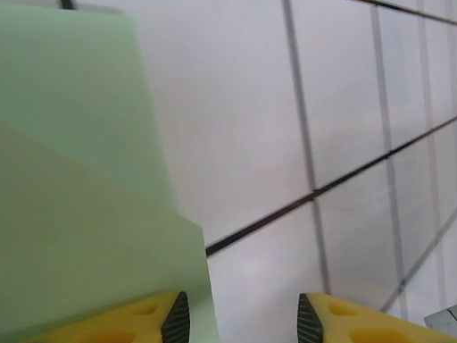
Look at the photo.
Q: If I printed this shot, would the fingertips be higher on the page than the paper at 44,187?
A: no
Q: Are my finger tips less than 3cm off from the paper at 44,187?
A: no
